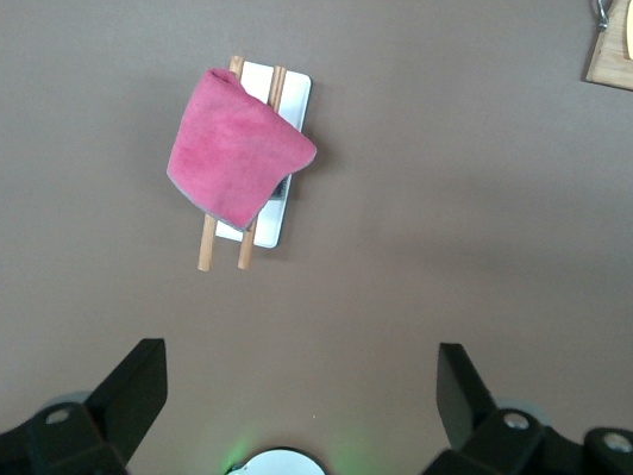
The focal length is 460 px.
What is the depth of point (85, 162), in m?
0.638
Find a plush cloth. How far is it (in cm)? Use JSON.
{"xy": [237, 148], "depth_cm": 48.6}
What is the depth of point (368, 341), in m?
0.666
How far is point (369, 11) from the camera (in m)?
0.581
